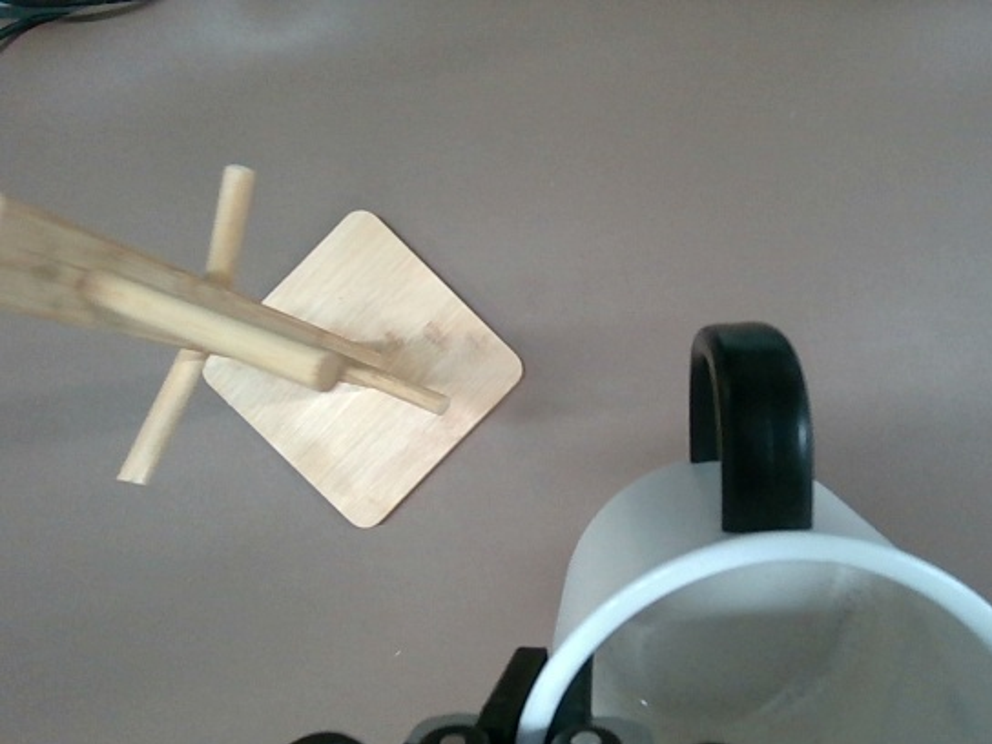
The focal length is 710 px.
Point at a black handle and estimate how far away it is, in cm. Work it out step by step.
Position in the image: (748, 387)
Endpoints: (751, 323), (751, 531)
Span in the image = 531 − 323 = 208 px
Real span ≈ 3.8 cm
Distance = focal length × real span / span in the image = 710 × 3.8 / 208 = 13.0 cm
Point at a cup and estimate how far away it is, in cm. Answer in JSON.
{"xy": [743, 615], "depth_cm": 19.6}
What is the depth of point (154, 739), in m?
0.49
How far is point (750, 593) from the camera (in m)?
0.19
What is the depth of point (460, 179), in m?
0.49
